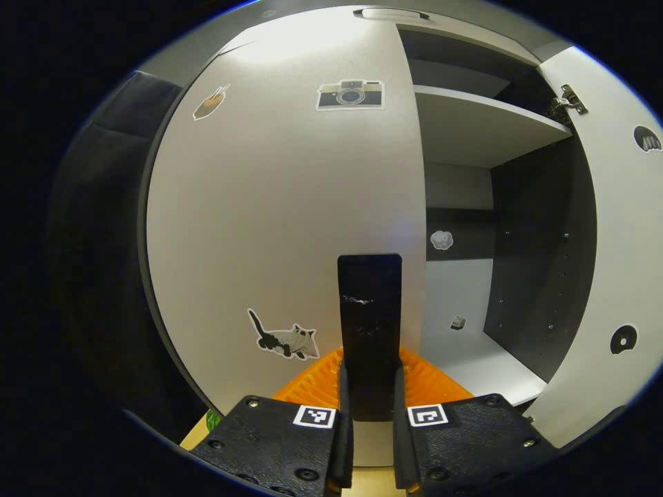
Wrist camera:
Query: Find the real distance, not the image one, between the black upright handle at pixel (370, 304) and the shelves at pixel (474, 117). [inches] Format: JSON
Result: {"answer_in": 11.1}
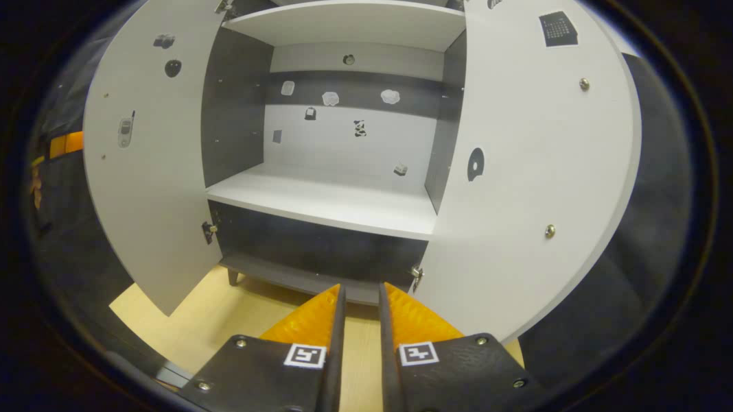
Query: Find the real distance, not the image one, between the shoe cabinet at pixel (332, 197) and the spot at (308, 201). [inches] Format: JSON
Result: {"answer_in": 2.1}
